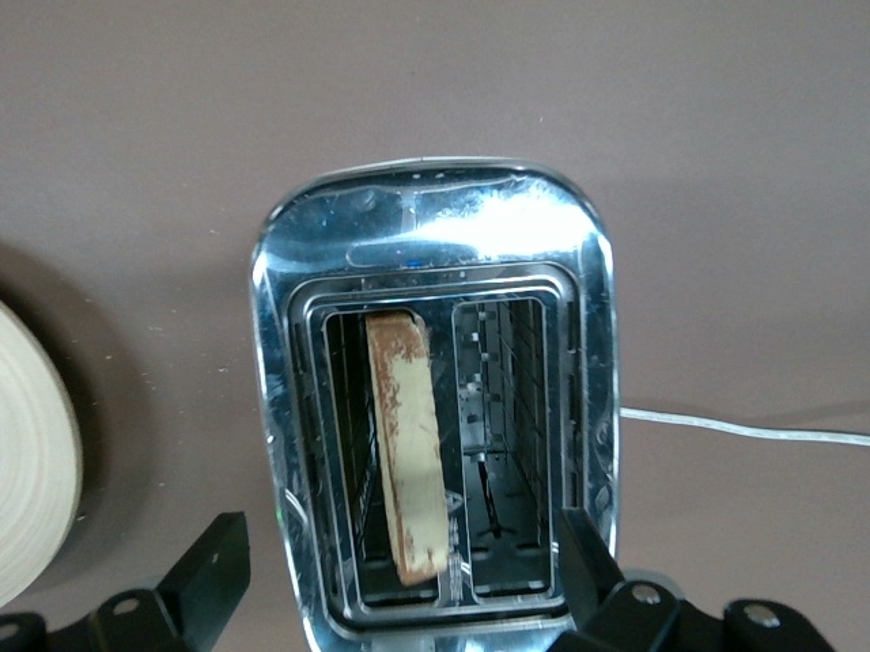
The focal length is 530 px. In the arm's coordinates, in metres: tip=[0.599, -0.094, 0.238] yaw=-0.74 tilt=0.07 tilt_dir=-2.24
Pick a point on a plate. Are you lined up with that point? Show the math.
Plate: at (41, 447)
Spot straight below the gripper: (407, 471)
Gap right in the picture ≈ -0.273 m
Gap up in the picture ≈ -0.063 m (measured parallel to the ground, though from here the point appears above the landing spot)
Picture right, in the arm's axes = (cos(yaw), sin(yaw)) = (cos(-0.74), sin(-0.74)) = (0.738, -0.674)
Picture up, in the arm's axes = (-sin(yaw), cos(yaw)) = (0.674, 0.738)
Move = gap right * picture right + gap up * picture up = -0.273 * (0.738, -0.674) + (-0.063) * (0.674, 0.738) = (-0.244, 0.138) m
Target = tip + move = (0.599, -0.094) + (-0.244, 0.138) = (0.355, 0.044) m
Length of the move = sqrt((-0.244)^2 + 0.138^2) = 0.280 m
Lined up (within 0.02 m)? 0.280 >= 0.02, so no
